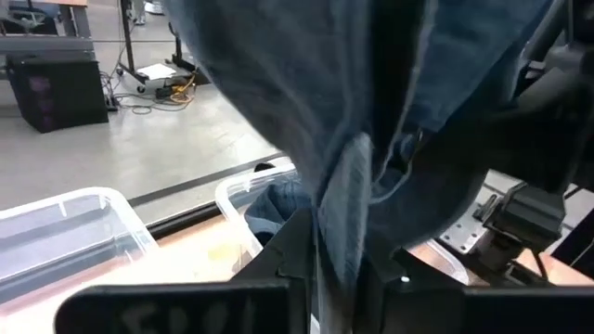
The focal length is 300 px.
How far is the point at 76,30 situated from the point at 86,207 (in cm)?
281.9

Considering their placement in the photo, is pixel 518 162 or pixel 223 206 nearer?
pixel 518 162

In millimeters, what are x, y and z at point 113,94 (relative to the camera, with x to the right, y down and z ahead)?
(-1588, -644, 2543)

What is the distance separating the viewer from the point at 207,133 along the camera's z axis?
254.6 centimetres

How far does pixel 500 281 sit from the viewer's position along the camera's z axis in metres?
0.487

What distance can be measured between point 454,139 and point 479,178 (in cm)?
2.9

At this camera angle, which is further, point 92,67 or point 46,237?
point 92,67

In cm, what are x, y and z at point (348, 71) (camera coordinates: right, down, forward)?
(1.1, -2.3, 6.9)

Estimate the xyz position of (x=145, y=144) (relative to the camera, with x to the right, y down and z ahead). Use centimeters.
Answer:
(-116.1, -19.0, 224.8)

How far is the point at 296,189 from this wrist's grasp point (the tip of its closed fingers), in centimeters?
26.4

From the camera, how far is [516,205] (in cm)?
42.4

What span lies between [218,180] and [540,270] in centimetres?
178.0

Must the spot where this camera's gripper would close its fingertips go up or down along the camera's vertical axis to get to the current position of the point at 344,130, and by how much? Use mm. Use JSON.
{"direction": "up", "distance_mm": 29}

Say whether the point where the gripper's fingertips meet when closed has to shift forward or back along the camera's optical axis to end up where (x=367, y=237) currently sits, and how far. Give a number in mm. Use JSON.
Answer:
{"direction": "back", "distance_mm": 30}

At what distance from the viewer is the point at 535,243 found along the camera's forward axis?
428 millimetres

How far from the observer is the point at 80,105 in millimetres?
2200

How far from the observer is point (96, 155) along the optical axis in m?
2.035

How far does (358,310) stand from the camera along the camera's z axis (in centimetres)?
7.7

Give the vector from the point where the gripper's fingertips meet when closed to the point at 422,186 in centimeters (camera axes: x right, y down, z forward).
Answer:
(5.9, -1.0, 5.9)

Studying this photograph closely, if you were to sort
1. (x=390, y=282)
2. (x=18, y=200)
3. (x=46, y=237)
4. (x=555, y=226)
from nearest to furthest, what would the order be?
1. (x=390, y=282)
2. (x=46, y=237)
3. (x=555, y=226)
4. (x=18, y=200)

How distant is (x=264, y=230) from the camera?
1.051ft

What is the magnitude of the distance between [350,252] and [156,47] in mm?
4433

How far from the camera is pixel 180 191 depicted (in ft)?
6.122

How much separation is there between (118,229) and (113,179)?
181.4 cm

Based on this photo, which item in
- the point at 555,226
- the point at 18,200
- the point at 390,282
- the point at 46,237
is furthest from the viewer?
the point at 18,200

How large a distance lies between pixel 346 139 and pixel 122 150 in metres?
2.423

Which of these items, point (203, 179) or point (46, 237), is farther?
point (203, 179)
